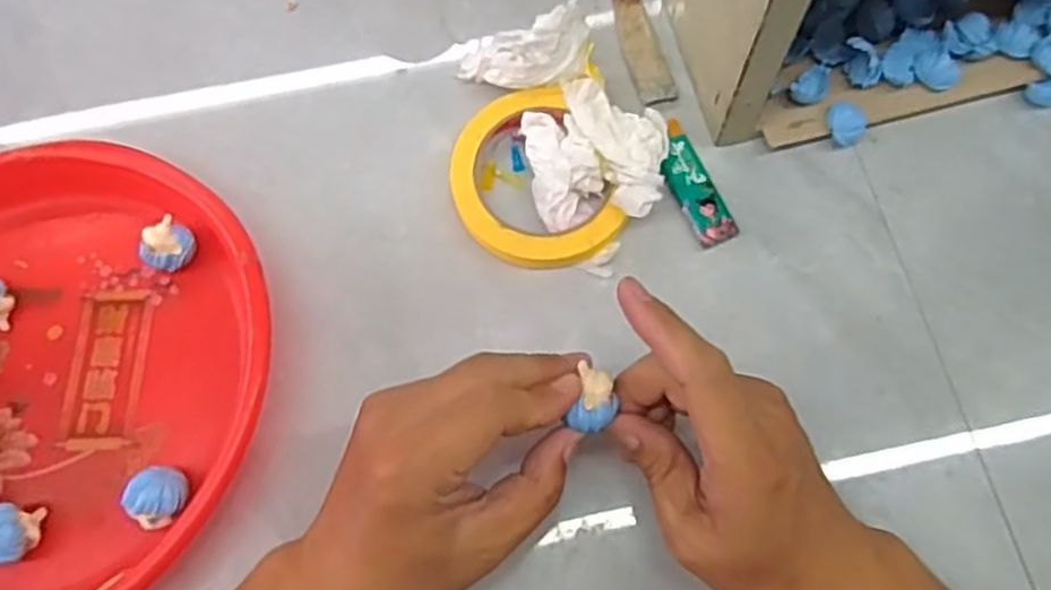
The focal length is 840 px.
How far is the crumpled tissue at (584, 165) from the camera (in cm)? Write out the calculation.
Opposite edges: (574, 80), (573, 229)
Real span: about 8.5 cm
Span in pixels = sqrt((574 - 573)^2 + (229 - 80)^2) = 149 px
Distance from the camera = focal length * real span / span in pixels = 840 * 8.5 / 149 = 47.9 cm
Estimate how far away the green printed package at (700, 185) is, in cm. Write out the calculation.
Opposite edges: (667, 123), (732, 238)
Real span: about 7.7 cm
Span in pixels = sqrt((732 - 667)^2 + (238 - 123)^2) = 132 px
Distance from the camera = focal length * real span / span in pixels = 840 * 7.7 / 132 = 49.0 cm
